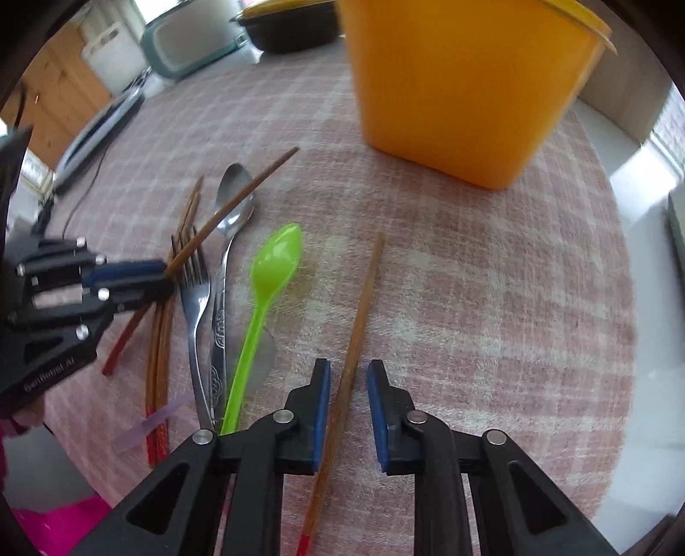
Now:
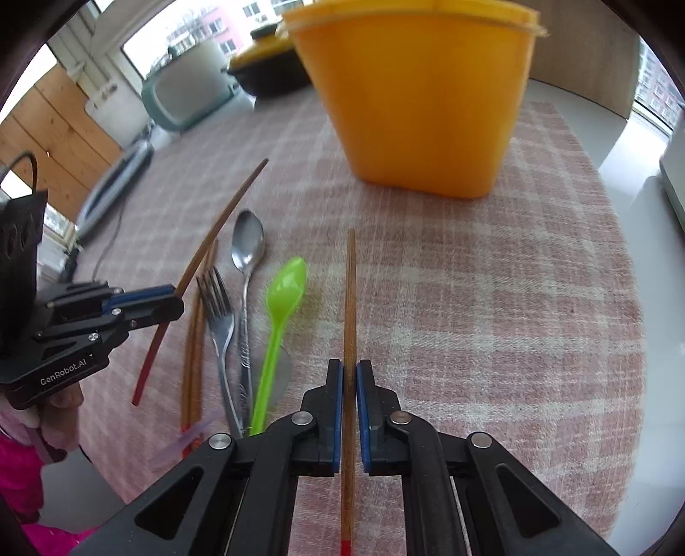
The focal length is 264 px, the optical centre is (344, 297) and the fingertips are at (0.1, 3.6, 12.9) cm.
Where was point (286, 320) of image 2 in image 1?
[273, 296]
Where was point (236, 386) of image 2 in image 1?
[208, 368]
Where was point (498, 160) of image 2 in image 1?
[528, 157]
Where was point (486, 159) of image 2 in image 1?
[516, 153]
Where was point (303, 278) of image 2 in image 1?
[297, 249]
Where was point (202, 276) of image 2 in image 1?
[178, 235]
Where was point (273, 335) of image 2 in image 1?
[256, 313]
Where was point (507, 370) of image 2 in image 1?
[510, 378]
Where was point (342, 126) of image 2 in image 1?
[366, 90]
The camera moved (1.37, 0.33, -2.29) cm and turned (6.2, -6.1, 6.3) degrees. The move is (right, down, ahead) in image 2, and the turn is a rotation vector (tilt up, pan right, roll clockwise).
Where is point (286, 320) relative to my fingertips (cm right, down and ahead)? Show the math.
Same point in image 1: (273, 296)
Lens distortion: small
Corrected for the turn = (273, 296) rotated by (-6.2, 6.1, -6.3) degrees = (304, 331)
Disparity in x = 304 − 286 = 18 px
Pixels from centre = 304 − 344 = -40 px
Depth = (focal length × move right − pixels from centre × move ahead) ÷ disparity = (264 × 1.37 − (-40) × (-2.29)) ÷ 18 = (361.68 − 91.6) ÷ 18 = 270.08 ÷ 18 = 15.0 cm
Right of the camera = (x − centre x) × depth ÷ focal length = (286 − 344) × 15.0 ÷ 264 = -3.3 cm
Down from the camera = (y − centre y) × depth ÷ focal length = (320 − 297) × 15.0 ÷ 264 = 1.3 cm
From the fingertips = (right, down, depth) − fingertips = (-3.3, 1.3, 15.0) − (0.1, 3.6, 12.9) = (-3.4, -2.3, 2.1) cm
Between the fingers? no
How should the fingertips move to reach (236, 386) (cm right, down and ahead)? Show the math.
Same point in image 1: (208, 368)
Lens distortion: large, but it has little effect on this depth
Corrected for the turn = (208, 368) rotated by (-6.2, 6.1, -6.3) degrees = (247, 409)
Disparity in y = 409 − 386 = 23 px
Pixels from centre = 409 − 297 = 112 px
Depth = (focal length × move down − pixels from centre × move ahead) ÷ disparity = (264 × 0.33 − 112 × (-2.29)) ÷ 23 = (87.12 − (-256.48)) ÷ 23 = 343.6 ÷ 23 = 14.9 cm
Right of the camera ≈ -6.8 cm
Down from the camera ≈ 5.6 cm
From the fingertips = (right, down, depth) − fingertips = (-6.8, 5.6, 14.9) − (0.1, 3.6, 12.9) = (-6.9, 2.0, 2.0) cm
Between the fingers? no
